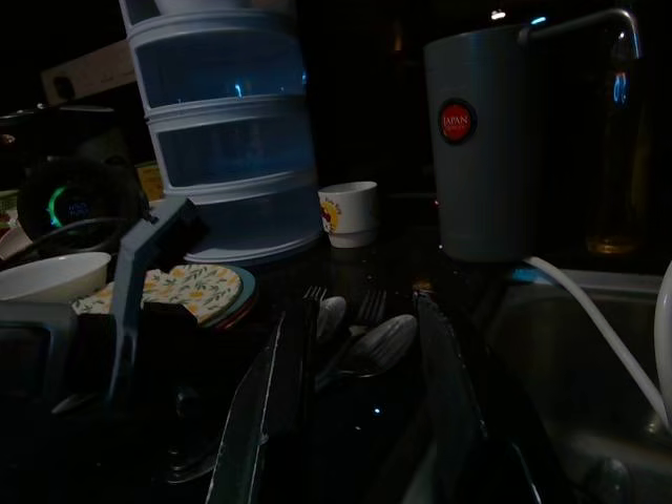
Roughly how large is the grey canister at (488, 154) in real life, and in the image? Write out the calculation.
Physical size ≈ 23.8 cm
Edges: (477, 32), (498, 261)
Size in the image = √((498 − 477)² + (261 − 32)²) = 230 px
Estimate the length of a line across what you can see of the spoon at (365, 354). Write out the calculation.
Physical size ≈ 2.9 cm
Edges: (357, 342), (379, 374)
Size in the image = √((379 − 357)² + (374 − 342)²) = 39 px
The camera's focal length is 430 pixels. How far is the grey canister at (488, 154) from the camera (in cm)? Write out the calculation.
Depth = focal length × physical size ÷ size in the image = 430 × 23.8 ÷ 230 = 44.5 cm
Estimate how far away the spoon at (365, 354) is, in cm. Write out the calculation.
Depth = focal length × physical size ÷ size in the image = 430 × 2.9 ÷ 39 = 32.0 cm
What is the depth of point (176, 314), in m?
0.269
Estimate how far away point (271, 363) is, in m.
0.079
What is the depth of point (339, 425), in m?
0.270
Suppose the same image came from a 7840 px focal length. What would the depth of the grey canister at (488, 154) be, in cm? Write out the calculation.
Depth = focal length × physical size ÷ size in the image = 7840 × 23.8 ÷ 230 = 811.3 cm
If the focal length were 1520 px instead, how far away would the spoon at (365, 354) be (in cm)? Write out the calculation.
Depth = focal length × physical size ÷ size in the image = 1520 × 2.9 ÷ 39 = 113.0 cm
